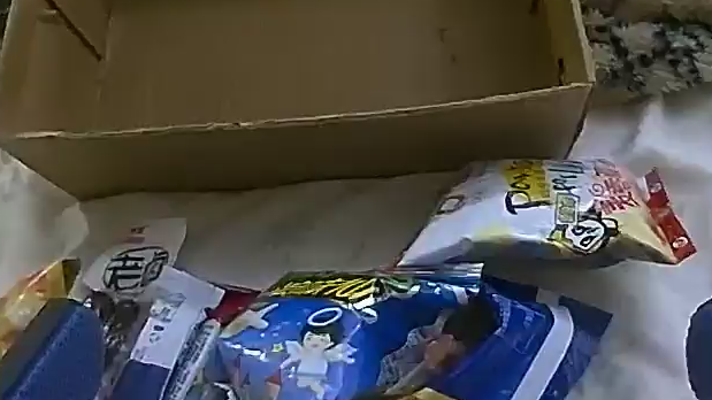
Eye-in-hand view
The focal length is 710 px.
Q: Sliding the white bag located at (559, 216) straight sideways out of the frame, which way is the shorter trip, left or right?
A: Right
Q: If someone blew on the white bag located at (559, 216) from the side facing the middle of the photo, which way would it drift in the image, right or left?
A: Right
